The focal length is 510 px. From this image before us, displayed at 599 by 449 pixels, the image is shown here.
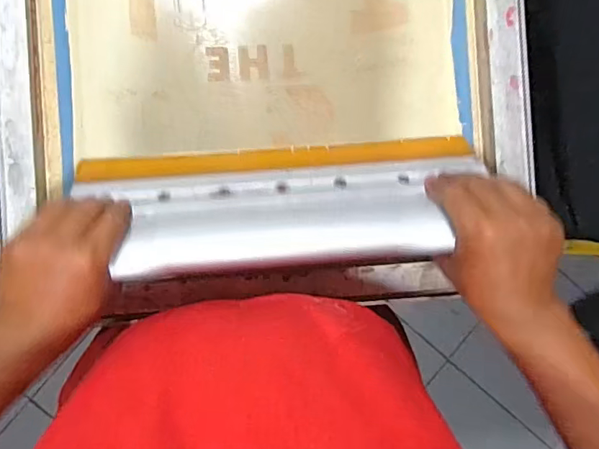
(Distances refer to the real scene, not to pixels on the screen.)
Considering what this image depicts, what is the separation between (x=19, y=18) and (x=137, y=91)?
110mm

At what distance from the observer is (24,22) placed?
16.38 inches

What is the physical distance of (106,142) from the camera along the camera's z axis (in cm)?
44.3

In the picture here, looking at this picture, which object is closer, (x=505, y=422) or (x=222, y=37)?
(x=222, y=37)

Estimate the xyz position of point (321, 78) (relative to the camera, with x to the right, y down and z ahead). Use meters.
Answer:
(0.020, -0.133, 0.465)

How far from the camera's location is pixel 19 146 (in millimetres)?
412

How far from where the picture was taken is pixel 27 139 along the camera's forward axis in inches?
16.28

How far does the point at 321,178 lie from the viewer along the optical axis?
43.0cm

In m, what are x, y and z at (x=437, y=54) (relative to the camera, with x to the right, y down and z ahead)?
(0.129, -0.160, 0.482)

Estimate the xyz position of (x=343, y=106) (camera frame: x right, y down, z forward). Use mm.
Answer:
(40, -109, 468)

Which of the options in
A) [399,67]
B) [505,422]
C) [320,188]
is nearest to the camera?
[320,188]

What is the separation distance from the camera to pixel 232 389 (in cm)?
29.1

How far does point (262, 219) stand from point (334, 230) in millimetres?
58

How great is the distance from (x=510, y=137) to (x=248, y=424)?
1.124ft

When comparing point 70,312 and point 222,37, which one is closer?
point 70,312

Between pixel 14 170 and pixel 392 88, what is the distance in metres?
0.341

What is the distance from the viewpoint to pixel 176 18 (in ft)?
1.494

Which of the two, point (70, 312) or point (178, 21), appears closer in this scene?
point (70, 312)

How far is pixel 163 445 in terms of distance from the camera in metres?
0.251

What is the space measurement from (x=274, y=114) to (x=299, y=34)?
7.7 cm

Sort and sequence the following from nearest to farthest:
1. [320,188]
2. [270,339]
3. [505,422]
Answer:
[270,339] < [320,188] < [505,422]

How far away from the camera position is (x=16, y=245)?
1.067ft

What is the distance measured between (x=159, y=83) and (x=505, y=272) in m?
0.328
